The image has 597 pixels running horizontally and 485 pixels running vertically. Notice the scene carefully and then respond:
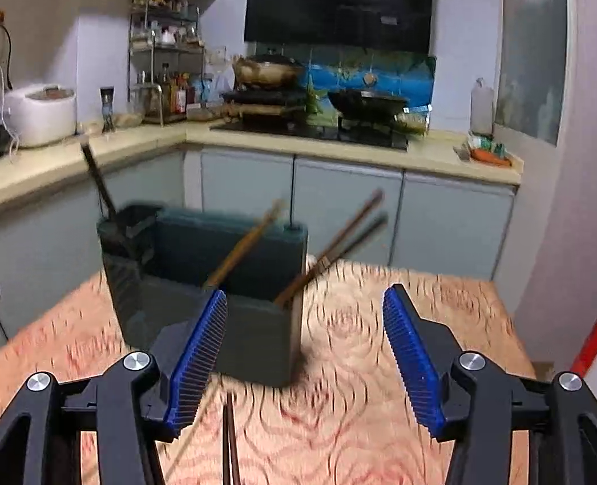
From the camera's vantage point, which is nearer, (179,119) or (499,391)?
(499,391)

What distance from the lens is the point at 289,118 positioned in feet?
4.597

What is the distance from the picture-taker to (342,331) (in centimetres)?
44.6

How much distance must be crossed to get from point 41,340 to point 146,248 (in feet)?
0.729

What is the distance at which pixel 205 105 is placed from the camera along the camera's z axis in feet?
4.669

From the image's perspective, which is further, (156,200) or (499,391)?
(156,200)

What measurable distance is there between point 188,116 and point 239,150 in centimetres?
46.4

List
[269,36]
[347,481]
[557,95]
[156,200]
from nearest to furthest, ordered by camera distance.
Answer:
[347,481] < [557,95] < [156,200] < [269,36]

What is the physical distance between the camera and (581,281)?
743mm

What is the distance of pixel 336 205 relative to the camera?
116.8 cm

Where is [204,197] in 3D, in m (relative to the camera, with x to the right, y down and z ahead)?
(-0.361, -0.170, 1.310)

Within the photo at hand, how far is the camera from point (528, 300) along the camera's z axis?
819 mm

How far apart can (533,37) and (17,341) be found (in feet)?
4.797

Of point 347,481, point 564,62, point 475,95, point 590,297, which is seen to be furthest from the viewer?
point 475,95

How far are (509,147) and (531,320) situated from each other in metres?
0.632

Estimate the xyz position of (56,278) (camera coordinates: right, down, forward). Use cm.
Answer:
(-64.3, 11.3, 77.5)

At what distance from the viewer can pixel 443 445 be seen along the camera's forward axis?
0.281 m

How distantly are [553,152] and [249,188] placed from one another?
988mm

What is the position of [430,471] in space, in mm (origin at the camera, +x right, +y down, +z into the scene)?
(118, 213, 256)

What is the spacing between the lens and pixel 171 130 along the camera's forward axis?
1.243m

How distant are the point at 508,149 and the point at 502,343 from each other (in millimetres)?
963

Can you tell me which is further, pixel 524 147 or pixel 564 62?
pixel 524 147

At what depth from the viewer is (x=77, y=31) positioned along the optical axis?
0.951m
